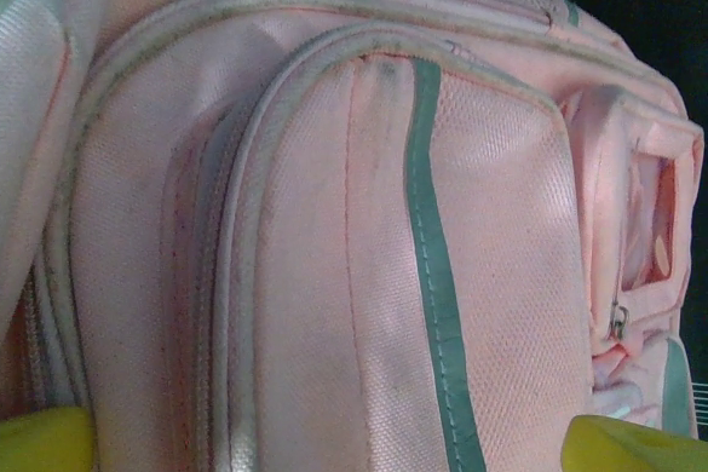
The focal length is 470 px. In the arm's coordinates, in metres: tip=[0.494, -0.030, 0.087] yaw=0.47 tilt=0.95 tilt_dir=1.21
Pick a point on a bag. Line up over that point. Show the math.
Bag: at (335, 235)
Spot straight below the gripper: (311, 434)
Offset right in the image ≈ 0.008 m
Offset up in the image ≈ 0.042 m
Image right, in the arm's axes = (cos(yaw), sin(yaw)) = (cos(0.47), sin(0.47)) = (0.892, 0.453)
Image up, in the arm's axes = (-sin(yaw), cos(yaw)) = (-0.453, 0.892)
Move = offset right × image right + offset up × image up = 0.008 × (0.892, 0.453) + 0.042 × (-0.453, 0.892) = (-0.012, 0.041) m
Target = tip + move = (0.494, -0.030) + (-0.012, 0.041) = (0.482, 0.011) m
Length of the move = √((-0.012)² + 0.041²) = 0.043 m
Already lined up (within 0.02 m)? 0.043 ≥ 0.02, so no
